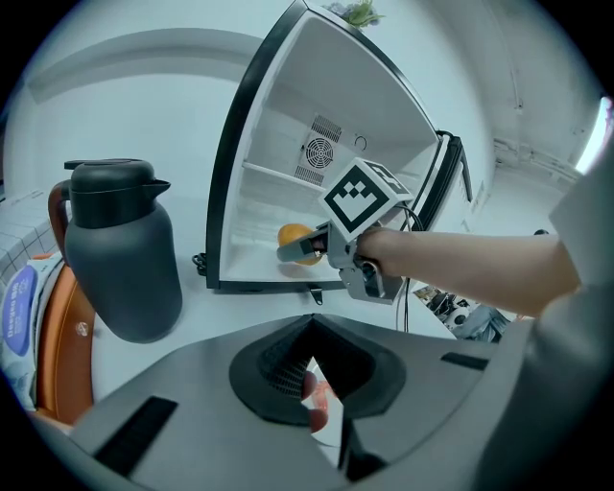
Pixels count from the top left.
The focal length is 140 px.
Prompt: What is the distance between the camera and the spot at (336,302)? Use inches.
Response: That's 13.5in.

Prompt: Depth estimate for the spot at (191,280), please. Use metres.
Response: Estimated at 0.240m.

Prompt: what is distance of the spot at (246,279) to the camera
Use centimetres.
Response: 23.4cm from the camera.

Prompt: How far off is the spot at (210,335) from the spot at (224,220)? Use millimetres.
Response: Around 177mm, point to point.

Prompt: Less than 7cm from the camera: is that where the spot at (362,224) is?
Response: no

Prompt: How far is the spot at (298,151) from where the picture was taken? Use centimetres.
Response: Somewhere near 34.5cm.

